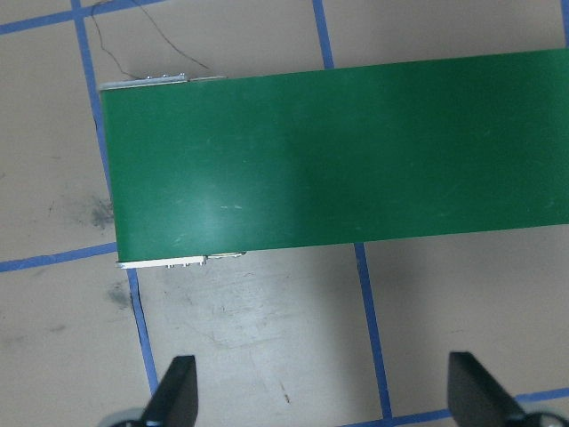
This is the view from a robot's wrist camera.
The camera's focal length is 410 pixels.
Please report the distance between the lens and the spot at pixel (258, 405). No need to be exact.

about 44 cm

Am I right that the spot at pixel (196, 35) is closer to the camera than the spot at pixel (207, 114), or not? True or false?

false

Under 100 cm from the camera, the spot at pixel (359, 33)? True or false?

true

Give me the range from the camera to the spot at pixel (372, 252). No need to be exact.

about 43 cm

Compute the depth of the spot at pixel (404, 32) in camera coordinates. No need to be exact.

about 41 cm

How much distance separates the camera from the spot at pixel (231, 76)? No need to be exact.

about 42 cm

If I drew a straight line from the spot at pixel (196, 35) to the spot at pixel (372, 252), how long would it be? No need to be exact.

about 29 cm

